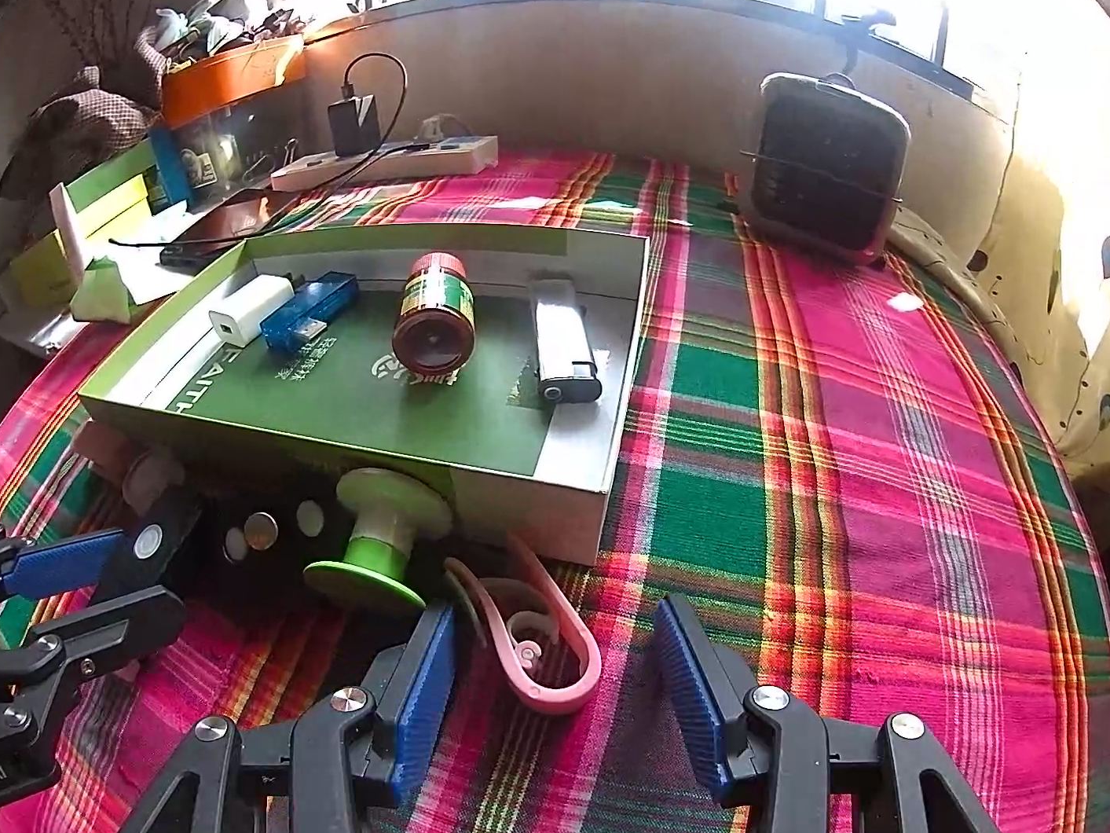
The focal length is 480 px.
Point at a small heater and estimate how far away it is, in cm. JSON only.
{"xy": [829, 166], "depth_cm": 23.4}
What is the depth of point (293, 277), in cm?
24.2
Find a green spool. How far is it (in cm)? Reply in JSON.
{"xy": [375, 538], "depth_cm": 11.4}
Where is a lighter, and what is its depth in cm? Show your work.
Position in the image: (565, 343)
Edge pixels: (535, 343), (587, 338)
Apparent size = sqrt((587 - 535)^2 + (343 - 338)^2) = 52 px
True size ≈ 2.0 cm
Depth = focal length * true size / apparent size = 480 * 2.0 / 52 = 18.5 cm
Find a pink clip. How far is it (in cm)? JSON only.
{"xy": [548, 649], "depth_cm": 11.5}
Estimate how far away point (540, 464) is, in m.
0.159
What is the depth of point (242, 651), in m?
0.117
